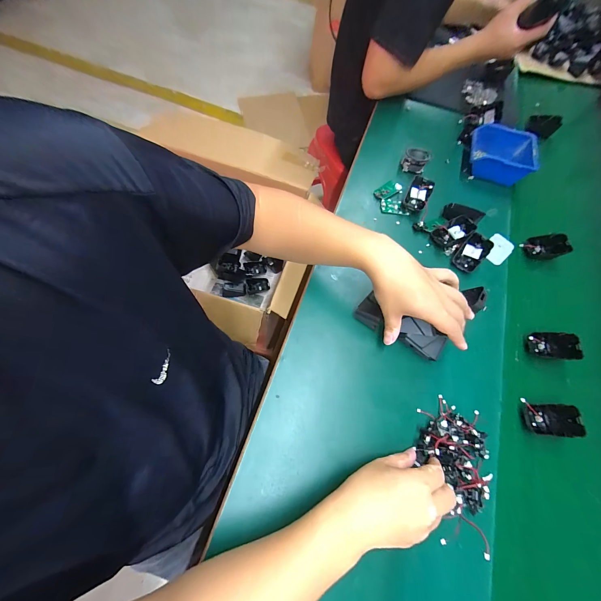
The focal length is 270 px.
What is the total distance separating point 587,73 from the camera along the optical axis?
754 millimetres

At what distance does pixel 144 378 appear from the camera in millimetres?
265

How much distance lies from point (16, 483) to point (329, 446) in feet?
0.999

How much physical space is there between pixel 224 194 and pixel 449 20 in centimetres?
76.4

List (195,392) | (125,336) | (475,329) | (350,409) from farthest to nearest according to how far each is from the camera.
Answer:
(475,329) → (350,409) → (195,392) → (125,336)

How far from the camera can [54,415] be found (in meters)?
0.187

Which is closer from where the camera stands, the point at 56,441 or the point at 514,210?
the point at 56,441

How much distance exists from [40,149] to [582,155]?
1723mm

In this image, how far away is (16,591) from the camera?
7.27 inches

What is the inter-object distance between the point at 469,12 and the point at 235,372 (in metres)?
0.959

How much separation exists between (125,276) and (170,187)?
94 millimetres

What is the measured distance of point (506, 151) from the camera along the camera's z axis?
589 millimetres

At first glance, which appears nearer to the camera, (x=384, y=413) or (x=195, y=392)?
(x=195, y=392)

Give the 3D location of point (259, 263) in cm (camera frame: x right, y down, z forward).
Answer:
(-12.6, -11.2, 82.4)

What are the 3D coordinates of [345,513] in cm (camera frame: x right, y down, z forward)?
(4.8, 22.7, 28.8)

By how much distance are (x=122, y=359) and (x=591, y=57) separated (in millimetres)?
1297

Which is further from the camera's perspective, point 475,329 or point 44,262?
point 475,329

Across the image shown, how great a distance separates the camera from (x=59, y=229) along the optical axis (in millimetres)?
176

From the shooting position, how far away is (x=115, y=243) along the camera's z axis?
21.2 centimetres

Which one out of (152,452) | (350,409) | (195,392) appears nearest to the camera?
(152,452)

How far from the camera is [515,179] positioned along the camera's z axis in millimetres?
552

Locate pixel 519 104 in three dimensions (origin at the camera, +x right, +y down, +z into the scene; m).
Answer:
(0.632, -0.567, 0.779)

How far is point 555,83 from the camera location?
0.768m
